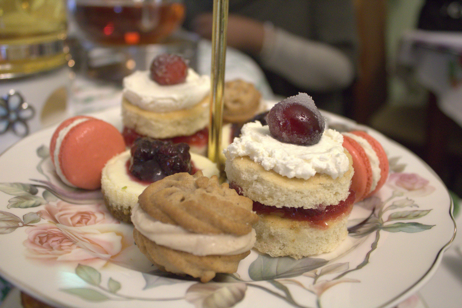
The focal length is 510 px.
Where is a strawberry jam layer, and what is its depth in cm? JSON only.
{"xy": [305, 213], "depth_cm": 22.0}
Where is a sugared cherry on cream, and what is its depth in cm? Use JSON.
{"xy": [296, 121], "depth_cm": 21.8}
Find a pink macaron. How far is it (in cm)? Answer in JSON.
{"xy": [84, 150], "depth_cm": 25.5}
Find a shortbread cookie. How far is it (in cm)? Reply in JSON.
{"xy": [193, 225], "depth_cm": 18.7}
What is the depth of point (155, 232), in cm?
19.2
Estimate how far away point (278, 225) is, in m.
0.221
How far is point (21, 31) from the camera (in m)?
0.296
